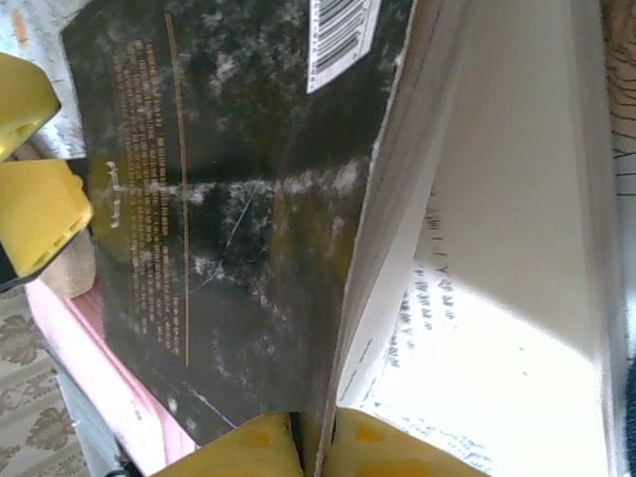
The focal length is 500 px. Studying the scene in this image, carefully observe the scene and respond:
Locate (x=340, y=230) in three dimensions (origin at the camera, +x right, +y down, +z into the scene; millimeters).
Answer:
(5, -2, 108)

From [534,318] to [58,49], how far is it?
0.851 feet

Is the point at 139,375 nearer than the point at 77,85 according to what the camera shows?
No

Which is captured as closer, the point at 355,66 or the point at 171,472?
the point at 171,472

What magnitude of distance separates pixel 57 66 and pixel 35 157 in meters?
0.088

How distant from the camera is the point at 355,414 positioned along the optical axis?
0.087m

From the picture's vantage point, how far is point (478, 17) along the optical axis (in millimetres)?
99

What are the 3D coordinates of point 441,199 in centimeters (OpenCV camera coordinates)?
(3.0, -0.9, 12.1)

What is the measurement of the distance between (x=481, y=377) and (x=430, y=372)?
0.66 inches

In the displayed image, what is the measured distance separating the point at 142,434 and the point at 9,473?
18.24 inches

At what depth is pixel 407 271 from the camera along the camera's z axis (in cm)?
13.7

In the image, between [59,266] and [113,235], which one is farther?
[59,266]

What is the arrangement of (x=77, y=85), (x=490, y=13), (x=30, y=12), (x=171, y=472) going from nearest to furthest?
(x=171, y=472), (x=490, y=13), (x=77, y=85), (x=30, y=12)

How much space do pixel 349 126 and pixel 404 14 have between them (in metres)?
0.024

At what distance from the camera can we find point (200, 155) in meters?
0.154

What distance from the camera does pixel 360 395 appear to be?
0.558 ft

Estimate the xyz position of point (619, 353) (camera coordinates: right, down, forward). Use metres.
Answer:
(0.062, 0.024, 0.104)

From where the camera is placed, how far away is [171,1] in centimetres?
14.3

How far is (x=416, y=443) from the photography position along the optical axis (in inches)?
3.02

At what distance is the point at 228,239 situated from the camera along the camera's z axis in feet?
0.499

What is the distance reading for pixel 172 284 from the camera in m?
0.186

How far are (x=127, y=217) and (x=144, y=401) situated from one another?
0.121 m

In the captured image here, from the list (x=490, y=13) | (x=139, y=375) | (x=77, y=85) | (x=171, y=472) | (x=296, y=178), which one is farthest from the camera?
(x=139, y=375)
